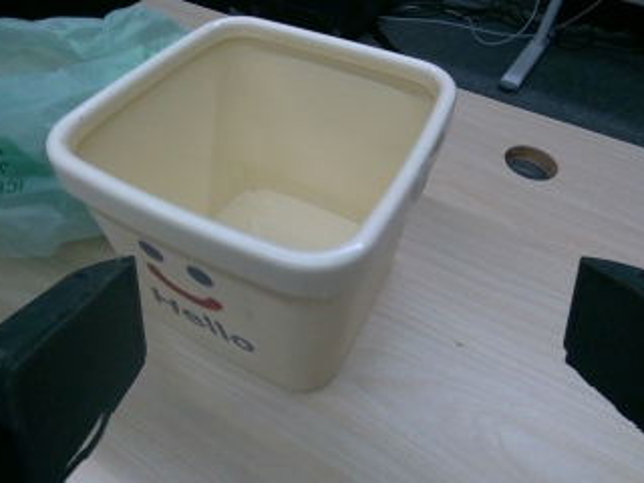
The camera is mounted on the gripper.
### Please tell me the depth of the spot at (278, 435) as seen from the camera. Measure in cm. Just the number.
25.7

### What's the camera depth reading for the spot at (11, 351)? Measure in cm. Just the number.
5.4

### farther from camera: the spot at (393, 349) than the spot at (461, 71)? (yes/no)
no

### Which is further into the scene, the spot at (630, 244) or the spot at (111, 157)?
spot at (630, 244)

### How far away does the spot at (228, 248) sit from the point where this was shot? Measure in cm. Just the number.
16.0

### Straight-line distance, the spot at (630, 244) to the spot at (111, 157)? Measure in cm. Just the number.
39.0

